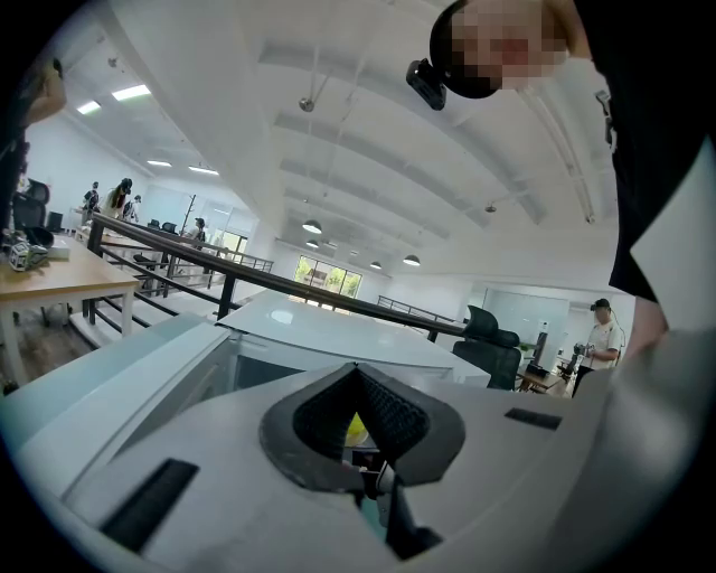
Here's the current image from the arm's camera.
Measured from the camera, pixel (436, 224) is 453 centimetres away.
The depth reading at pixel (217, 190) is 375 centimetres.
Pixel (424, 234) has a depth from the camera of 521 centimetres.
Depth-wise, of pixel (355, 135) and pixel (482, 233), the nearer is pixel (355, 135).
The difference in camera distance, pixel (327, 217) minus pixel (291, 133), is 283 centimetres.
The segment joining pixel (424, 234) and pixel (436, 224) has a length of 70 centimetres.
